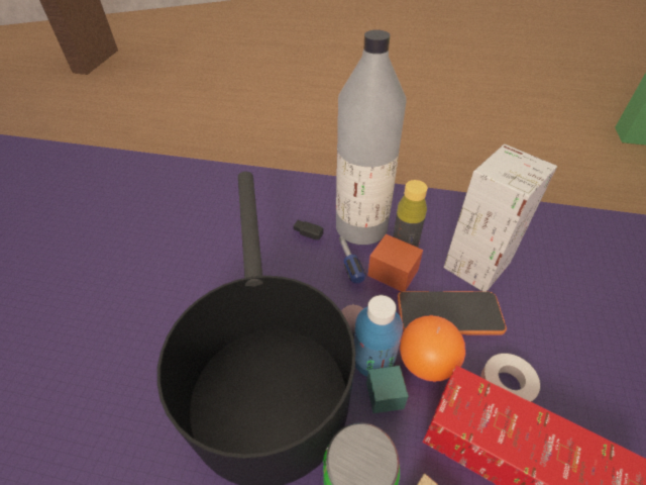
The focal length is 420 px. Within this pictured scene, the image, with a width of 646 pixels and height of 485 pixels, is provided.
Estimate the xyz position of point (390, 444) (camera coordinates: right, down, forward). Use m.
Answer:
(0.061, 0.184, 0.386)

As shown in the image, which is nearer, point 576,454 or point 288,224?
point 576,454

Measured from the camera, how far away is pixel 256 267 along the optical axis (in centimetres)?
50.7

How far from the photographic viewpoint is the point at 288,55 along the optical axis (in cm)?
265.9

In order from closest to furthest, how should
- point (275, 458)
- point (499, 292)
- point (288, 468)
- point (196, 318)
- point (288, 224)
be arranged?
point (275, 458), point (288, 468), point (196, 318), point (499, 292), point (288, 224)

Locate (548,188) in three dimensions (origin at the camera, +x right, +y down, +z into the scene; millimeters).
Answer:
(937, -224, 1755)

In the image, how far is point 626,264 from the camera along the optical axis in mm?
654

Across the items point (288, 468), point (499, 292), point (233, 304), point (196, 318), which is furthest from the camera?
point (499, 292)

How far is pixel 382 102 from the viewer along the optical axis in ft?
1.685

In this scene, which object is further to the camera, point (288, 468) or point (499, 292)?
point (499, 292)

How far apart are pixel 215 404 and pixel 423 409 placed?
24.9cm

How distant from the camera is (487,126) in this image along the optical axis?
2.077m

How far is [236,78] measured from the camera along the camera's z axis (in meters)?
2.451

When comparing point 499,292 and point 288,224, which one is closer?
point 499,292

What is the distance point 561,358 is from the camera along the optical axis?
1.798ft

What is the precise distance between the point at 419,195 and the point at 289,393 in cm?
31.1

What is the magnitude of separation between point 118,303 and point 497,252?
536mm

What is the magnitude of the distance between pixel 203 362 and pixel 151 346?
0.086 meters

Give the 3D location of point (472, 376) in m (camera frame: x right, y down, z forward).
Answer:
(0.165, 0.147, 0.465)

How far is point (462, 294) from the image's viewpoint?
1.996 feet

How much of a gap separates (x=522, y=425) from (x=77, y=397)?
0.512 m

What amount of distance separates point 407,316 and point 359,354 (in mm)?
109

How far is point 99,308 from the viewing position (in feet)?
1.993
